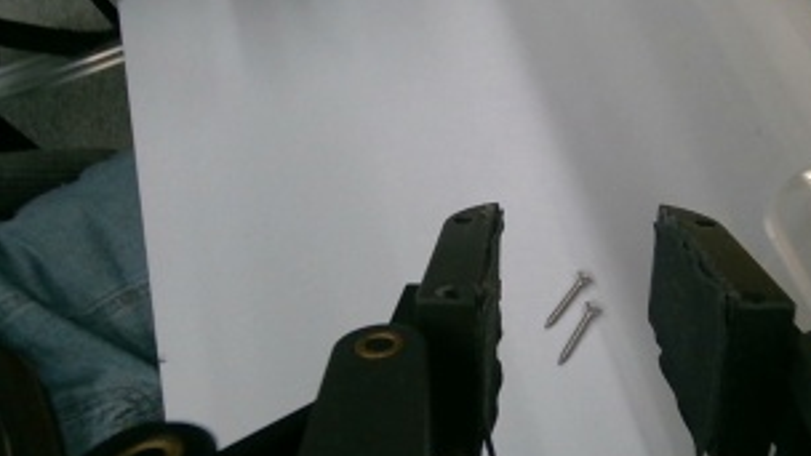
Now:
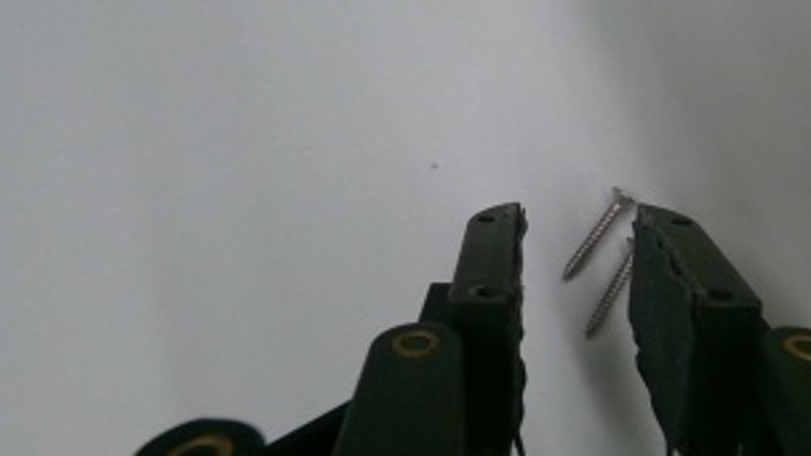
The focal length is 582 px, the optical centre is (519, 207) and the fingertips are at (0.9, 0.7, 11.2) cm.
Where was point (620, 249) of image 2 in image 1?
[581, 309]
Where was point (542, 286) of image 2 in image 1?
[530, 331]
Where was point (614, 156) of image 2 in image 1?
[578, 249]
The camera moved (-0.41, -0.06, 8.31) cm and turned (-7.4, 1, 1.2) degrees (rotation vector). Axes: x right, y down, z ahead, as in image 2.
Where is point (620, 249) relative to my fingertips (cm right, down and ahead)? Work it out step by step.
Match in image 1: (581, 309)
Lens distortion: small
With the camera's turn undone = (581, 309) rotated by (7.4, -1, -1.2) degrees = (571, 232)
Disparity in x = 571 − 620 = -49 px
Pixels from centre = 571 − 519 = 52 px
Depth = (focal length × move right − pixels from centre × move ahead) / disparity = (582 × (-0.41) − 52 × 8.31) / (-49) = (-238.62 − 432.12) / (-49) = -670.74 / (-49) = 13.7 cm
Right of the camera = (x − centre x) × depth / focal length = (620 − 519) × 13.7 / 582 = 2.4 cm
Down from the camera = (y − centre y) × depth / focal length = (249 − 207) × 13.7 / 582 = 1.0 cm
From the fingertips = (right, down, depth) − fingertips = (2.4, 1.0, 13.7) − (0.9, 0.7, 11.2) = (1.5, 0.3, 2.5) cm
Would the fingertips close on that exact spot? no
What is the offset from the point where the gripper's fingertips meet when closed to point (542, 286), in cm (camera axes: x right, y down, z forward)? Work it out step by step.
Match in image 1: (530, 331)
Lens distortion: small
With the camera's turn undone = (530, 331) rotated by (7.4, -1, -1.2) degrees = (521, 254)
Disparity in y = 254 − 286 = -32 px
Pixels from centre = 254 − 207 = 47 px
Depth = (focal length × move down − pixels from centre × move ahead) / disparity = (582 × (-0.06) − 47 × 8.31) / (-32) = (-34.92 − 390.57) / (-32) = -425.49 / (-32) = 13.3 cm
Right of the camera = (x − centre x) × depth / focal length = (542 − 519) × 13.3 / 582 = 0.5 cm
Down from the camera = (y − centre y) × depth / focal length = (286 − 207) × 13.3 / 582 = 1.8 cm
From the fingertips = (right, down, depth) − fingertips = (0.5, 1.8, 13.3) − (0.9, 0.7, 11.2) = (-0.4, 1.1, 2.1) cm
Would the fingertips close on that exact spot? no
